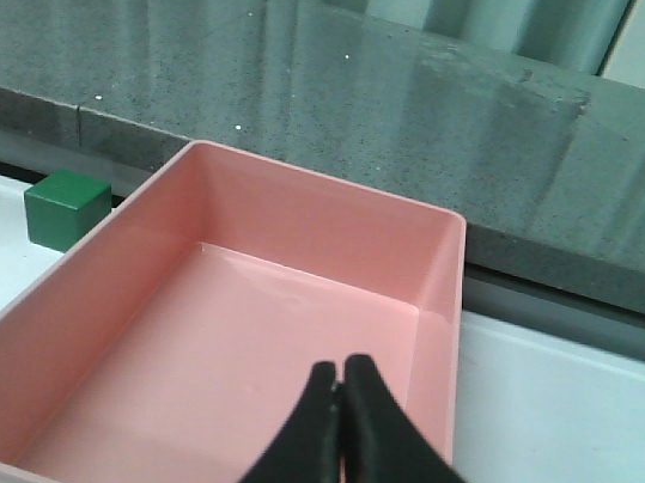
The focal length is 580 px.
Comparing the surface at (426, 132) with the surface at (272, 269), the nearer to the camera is the surface at (272, 269).
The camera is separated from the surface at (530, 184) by 58.1 centimetres.
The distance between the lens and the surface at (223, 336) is 45.9 centimetres.
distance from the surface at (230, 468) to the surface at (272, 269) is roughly 20.8 centimetres
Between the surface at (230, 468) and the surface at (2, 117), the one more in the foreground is the surface at (230, 468).
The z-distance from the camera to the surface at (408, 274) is 51.8 centimetres.
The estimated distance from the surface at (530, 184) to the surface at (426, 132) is 13.1 centimetres.
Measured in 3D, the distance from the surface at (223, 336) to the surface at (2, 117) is 29.9 centimetres.
